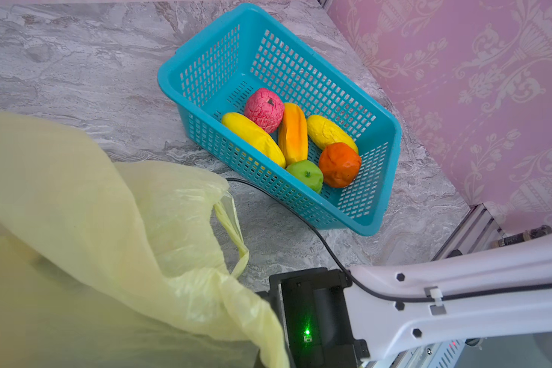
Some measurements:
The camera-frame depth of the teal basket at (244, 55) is 19 inches.
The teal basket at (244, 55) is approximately 10 inches in width.
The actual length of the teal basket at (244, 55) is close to 14 inches.
